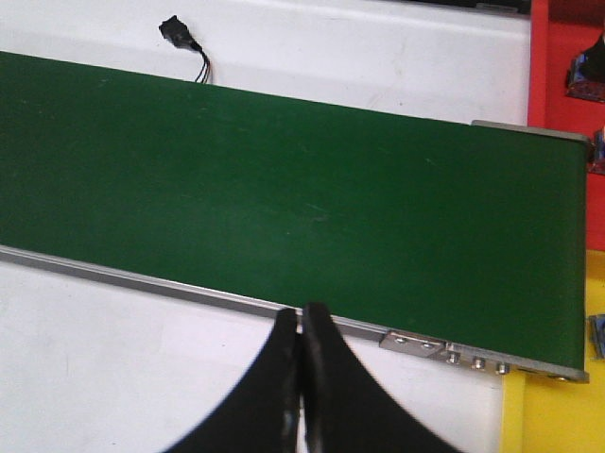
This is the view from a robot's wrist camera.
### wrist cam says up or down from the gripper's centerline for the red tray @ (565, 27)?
up

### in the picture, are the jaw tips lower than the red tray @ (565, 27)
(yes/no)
yes

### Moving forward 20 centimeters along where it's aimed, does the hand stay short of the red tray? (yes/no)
yes

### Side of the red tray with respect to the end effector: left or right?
right

